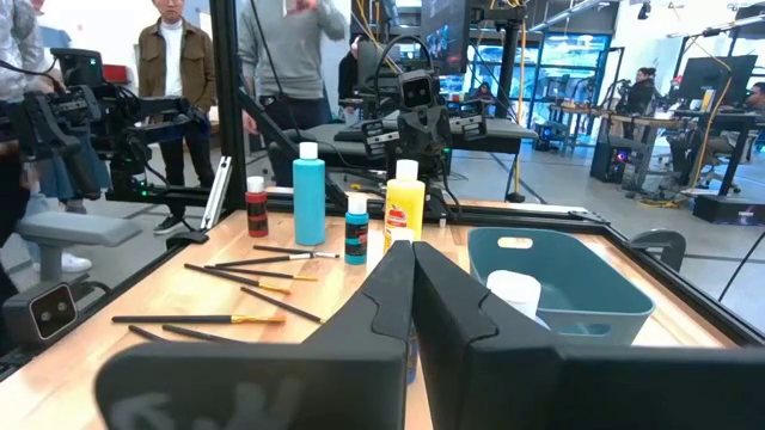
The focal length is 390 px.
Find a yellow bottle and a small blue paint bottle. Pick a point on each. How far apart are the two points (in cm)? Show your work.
Yellow bottle: pixel (404, 196), depth ≈ 48.0 cm
Small blue paint bottle: pixel (356, 216), depth ≈ 55.4 cm
Gap across the image ≈ 6.8 cm
Depth gap = 55.4 - 48.0 = 7.4 cm
Straight-line distance = √(gap across the image² + depth gap²) = √(6.8² + 7.4²) = 10.0 cm
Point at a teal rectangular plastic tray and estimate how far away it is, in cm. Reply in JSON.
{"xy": [551, 251], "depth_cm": 52.1}
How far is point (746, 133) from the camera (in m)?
3.622
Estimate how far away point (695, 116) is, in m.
3.764
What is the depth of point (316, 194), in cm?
60.7
